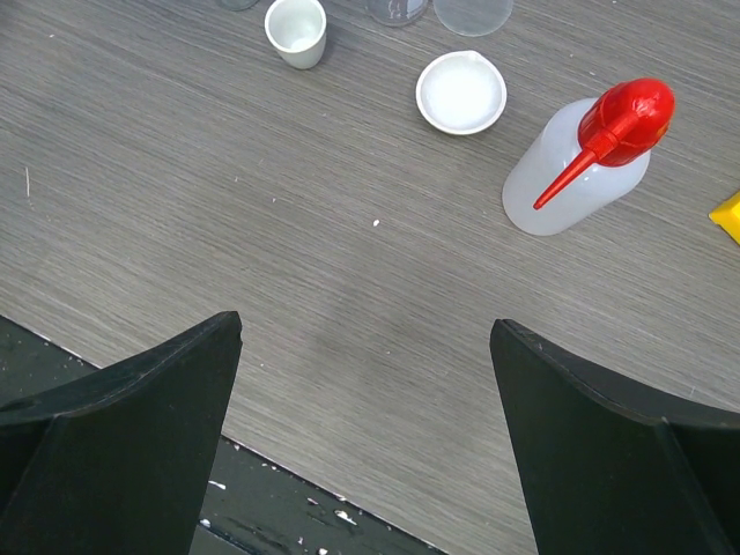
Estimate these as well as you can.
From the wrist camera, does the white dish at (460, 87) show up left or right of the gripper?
Right.
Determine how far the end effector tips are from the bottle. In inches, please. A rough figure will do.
5 inches.
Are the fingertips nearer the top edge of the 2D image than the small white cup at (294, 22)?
No.
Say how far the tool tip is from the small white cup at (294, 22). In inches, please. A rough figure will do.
11 inches.
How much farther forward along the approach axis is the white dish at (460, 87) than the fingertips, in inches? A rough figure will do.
10 inches.
